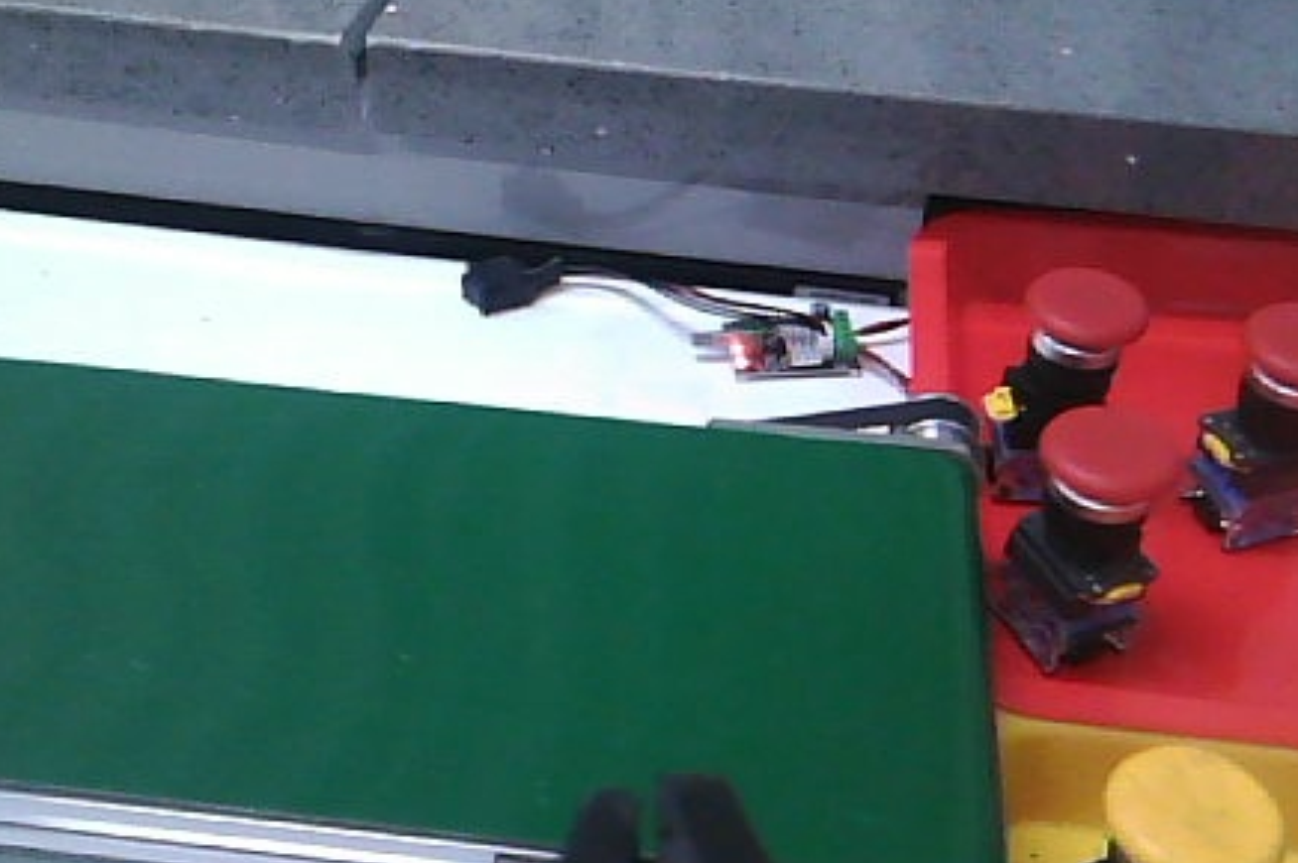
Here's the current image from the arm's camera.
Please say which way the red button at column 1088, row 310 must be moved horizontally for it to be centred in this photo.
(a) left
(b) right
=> (a) left
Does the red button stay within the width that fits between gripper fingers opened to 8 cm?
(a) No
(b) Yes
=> (b) Yes
